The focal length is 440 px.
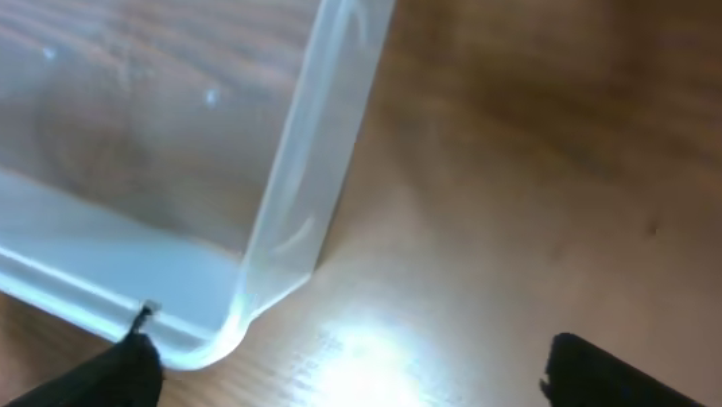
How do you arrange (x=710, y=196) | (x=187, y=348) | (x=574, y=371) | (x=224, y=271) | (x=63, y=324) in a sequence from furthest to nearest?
(x=63, y=324) → (x=224, y=271) → (x=710, y=196) → (x=187, y=348) → (x=574, y=371)

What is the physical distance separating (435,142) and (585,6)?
8.9 centimetres

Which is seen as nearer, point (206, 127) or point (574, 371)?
point (574, 371)

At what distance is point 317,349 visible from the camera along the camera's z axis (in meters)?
0.223

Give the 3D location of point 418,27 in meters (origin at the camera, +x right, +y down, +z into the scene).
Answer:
(0.028, -0.087, 0.217)

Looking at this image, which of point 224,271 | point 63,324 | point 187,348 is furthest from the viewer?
point 63,324

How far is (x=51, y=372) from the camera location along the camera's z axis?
10.31 inches

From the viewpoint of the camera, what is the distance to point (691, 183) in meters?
0.188

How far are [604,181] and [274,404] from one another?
0.642 ft

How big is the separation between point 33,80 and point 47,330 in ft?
0.522

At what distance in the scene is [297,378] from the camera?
0.740 ft

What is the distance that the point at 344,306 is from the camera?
22.1cm

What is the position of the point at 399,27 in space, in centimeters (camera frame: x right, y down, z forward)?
(1.9, -8.8, 22.0)

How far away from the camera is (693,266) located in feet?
0.613

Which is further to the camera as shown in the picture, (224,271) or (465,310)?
(224,271)

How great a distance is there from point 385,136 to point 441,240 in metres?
0.058

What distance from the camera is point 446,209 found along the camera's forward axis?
0.211 meters

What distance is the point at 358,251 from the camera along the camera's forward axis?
0.722ft

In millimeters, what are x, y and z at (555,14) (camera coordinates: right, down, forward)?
(89, -87, 203)

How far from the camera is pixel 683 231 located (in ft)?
0.617

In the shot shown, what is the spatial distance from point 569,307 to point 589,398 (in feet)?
0.423

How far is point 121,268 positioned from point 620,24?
0.795 feet

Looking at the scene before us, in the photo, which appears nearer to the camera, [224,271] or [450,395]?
[450,395]
